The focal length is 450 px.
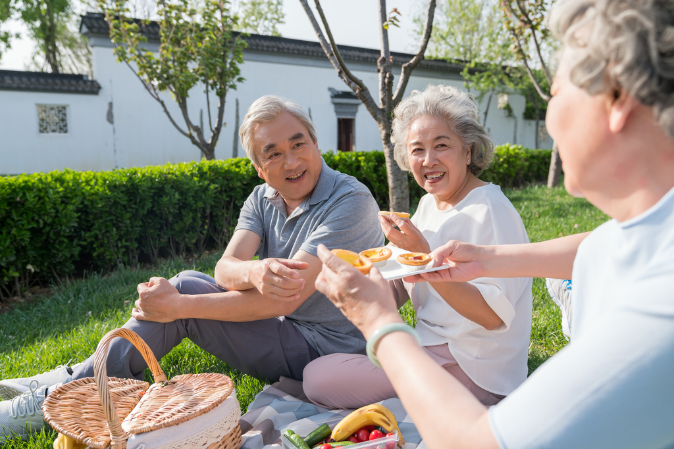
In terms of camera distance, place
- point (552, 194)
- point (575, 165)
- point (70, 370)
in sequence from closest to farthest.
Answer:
point (575, 165) < point (70, 370) < point (552, 194)

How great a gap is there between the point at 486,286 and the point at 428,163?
2.63 ft

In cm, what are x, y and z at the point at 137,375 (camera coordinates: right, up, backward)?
(-123, -94, -280)

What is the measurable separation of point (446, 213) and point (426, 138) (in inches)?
17.8

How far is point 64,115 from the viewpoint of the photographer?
594 inches

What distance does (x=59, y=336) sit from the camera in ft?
12.7

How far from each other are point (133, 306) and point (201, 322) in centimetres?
216

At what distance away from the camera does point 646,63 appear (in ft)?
2.80

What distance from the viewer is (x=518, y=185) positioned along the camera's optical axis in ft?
46.6

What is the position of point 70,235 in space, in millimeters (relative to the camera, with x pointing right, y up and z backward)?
(-3290, -138, -5582)

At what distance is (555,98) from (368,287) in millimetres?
681

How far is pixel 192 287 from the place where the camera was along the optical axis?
2715 millimetres

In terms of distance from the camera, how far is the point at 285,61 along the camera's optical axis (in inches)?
701

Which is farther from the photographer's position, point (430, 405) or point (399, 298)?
point (399, 298)

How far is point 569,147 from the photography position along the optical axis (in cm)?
102

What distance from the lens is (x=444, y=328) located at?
2408mm

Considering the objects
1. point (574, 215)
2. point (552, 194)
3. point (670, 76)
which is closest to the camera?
point (670, 76)

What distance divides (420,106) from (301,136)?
0.75 m

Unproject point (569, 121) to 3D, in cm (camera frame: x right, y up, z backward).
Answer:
(51, 23, -100)

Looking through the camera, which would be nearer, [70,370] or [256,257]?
[70,370]

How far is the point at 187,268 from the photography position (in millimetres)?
5949

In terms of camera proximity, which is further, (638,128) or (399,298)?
(399,298)

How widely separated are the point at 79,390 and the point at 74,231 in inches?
157
